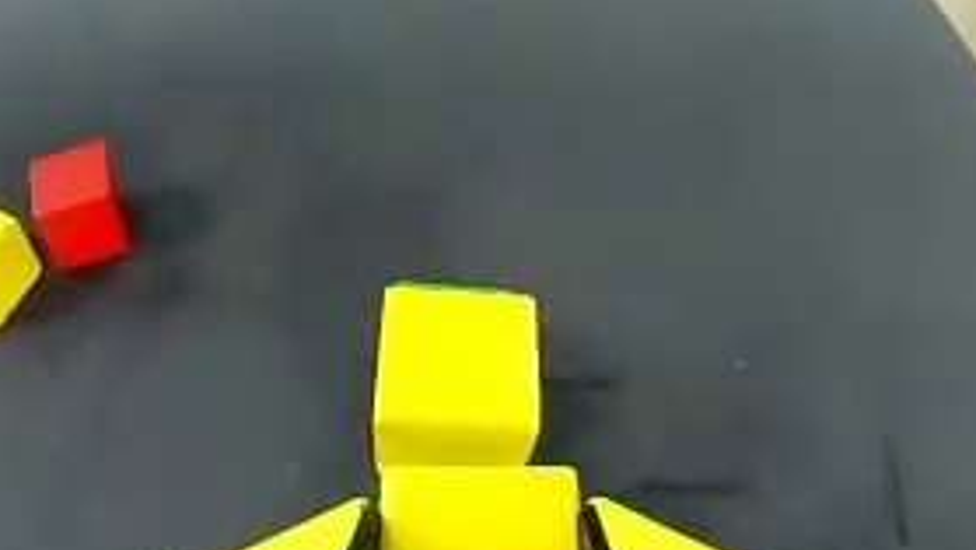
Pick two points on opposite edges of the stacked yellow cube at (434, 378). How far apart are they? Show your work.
Actual size ~ 3.0 cm
Edge pixels: (376, 378), (540, 378)
Size in pixels = 540 - 376 = 164 px
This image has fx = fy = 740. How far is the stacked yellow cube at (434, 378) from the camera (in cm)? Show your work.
Depth = focal length * actual size / size in pixels = 740 * 3.0 / 164 = 13.5 cm
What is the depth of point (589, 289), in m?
0.263
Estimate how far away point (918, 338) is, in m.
0.266
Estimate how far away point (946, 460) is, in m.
0.230
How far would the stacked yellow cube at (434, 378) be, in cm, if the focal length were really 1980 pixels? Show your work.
Depth = focal length * actual size / size in pixels = 1980 * 3.0 / 164 = 36.2 cm
